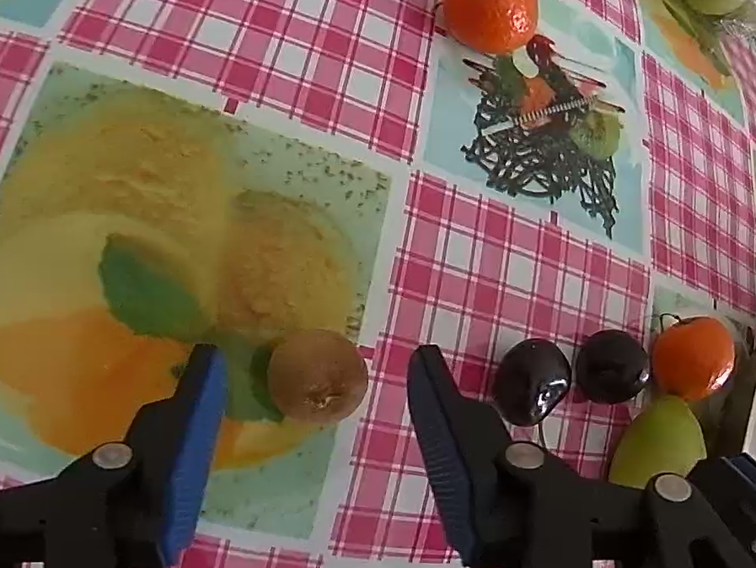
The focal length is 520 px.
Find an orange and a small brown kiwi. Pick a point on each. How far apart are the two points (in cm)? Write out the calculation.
Orange: at (490, 2), depth ≈ 16.0 cm
Small brown kiwi: at (316, 371), depth ≈ 12.1 cm
Offset in the image plane ≈ 12.7 cm
Depth offset = 16.0 - 12.1 = 3.9 cm
Distance = √(offset in the image plane² + depth offset²) = √(12.7² + 3.9²) = 13.3 cm
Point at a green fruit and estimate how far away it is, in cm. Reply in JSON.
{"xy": [662, 440], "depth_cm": 14.7}
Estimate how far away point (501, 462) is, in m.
0.074
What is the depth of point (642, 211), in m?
0.199
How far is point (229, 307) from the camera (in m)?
0.140
